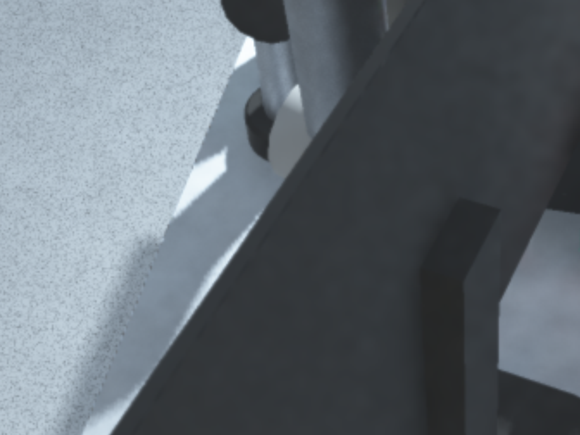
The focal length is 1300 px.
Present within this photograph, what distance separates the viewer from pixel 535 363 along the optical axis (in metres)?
0.976

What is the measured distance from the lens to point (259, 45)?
3.517 feet

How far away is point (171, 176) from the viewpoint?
2.466 metres

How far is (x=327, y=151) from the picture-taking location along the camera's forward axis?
0.526 meters

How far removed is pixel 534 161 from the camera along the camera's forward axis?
0.869 m

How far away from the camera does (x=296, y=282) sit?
53.6cm

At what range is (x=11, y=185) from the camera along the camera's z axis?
2.494m

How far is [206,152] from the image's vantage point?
3.823 feet

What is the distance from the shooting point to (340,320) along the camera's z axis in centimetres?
60.0
